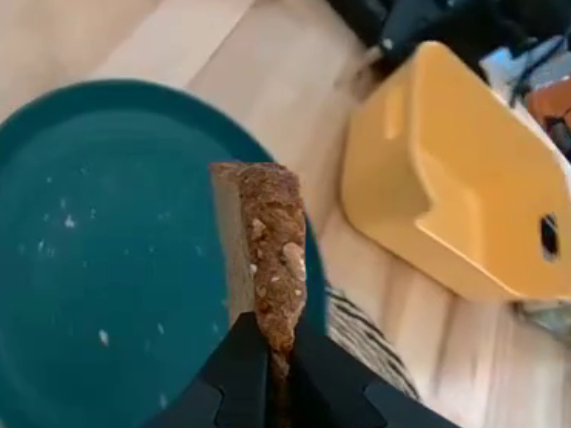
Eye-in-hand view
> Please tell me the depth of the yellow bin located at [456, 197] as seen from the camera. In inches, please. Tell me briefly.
The range from the camera to the yellow bin located at [456, 197] is 17.8 in.
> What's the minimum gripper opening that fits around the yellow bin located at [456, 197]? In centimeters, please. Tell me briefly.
The physical width of the yellow bin located at [456, 197] comes out to 21.3 cm.
